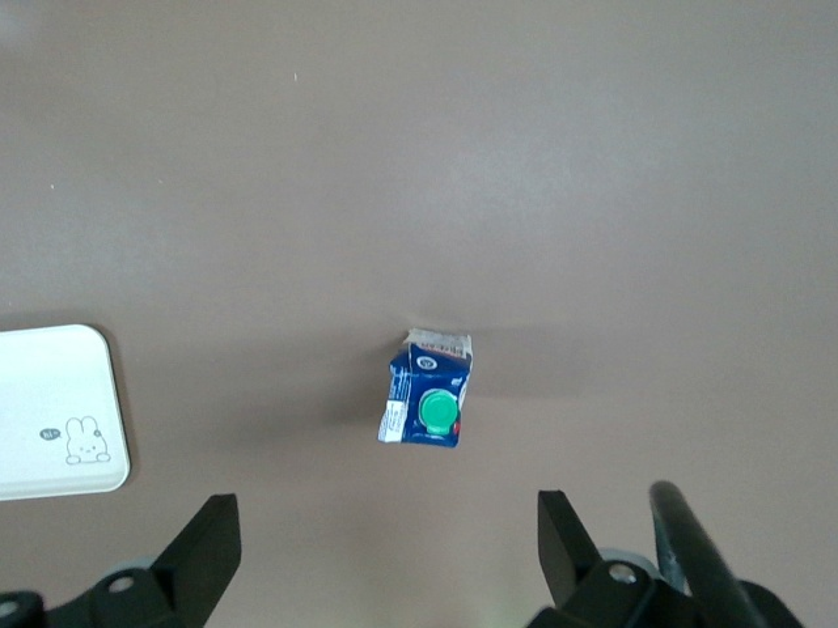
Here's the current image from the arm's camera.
1. how far sideways is the milk at (430, 391) from the tool tip
0.02 m to the right, approximately.
2. How far back from the lens is the milk at (430, 391)?
It's 0.42 m away.
